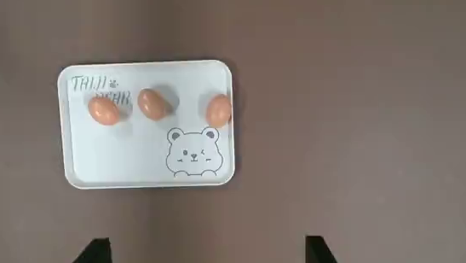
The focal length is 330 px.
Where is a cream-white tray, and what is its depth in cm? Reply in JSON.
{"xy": [147, 160], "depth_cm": 59.9}
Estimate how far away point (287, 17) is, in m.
0.573
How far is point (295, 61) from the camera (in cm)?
57.9
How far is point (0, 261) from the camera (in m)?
0.622
